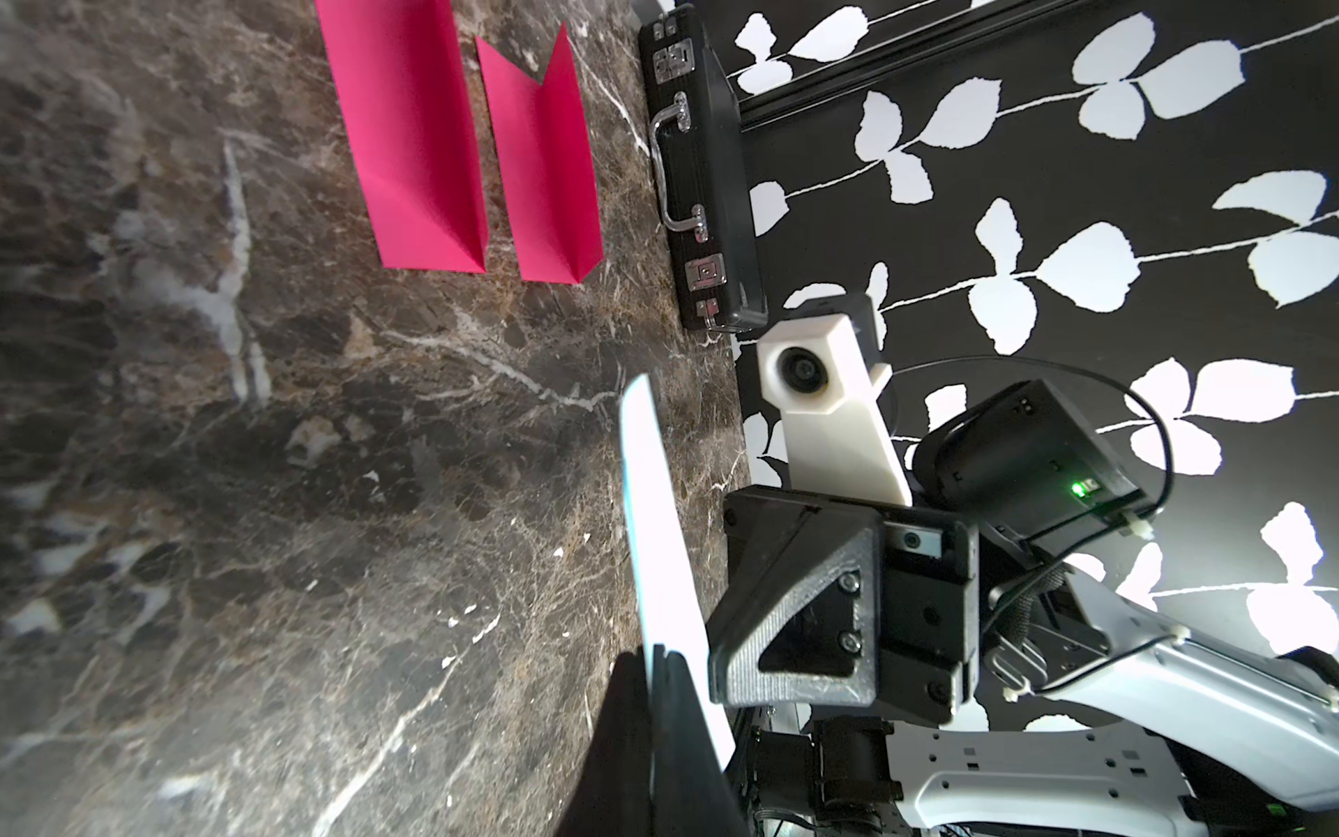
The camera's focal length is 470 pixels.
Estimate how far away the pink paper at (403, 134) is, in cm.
19.7
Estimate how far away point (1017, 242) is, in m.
0.632
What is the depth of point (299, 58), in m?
0.155
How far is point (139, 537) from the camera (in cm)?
10.7
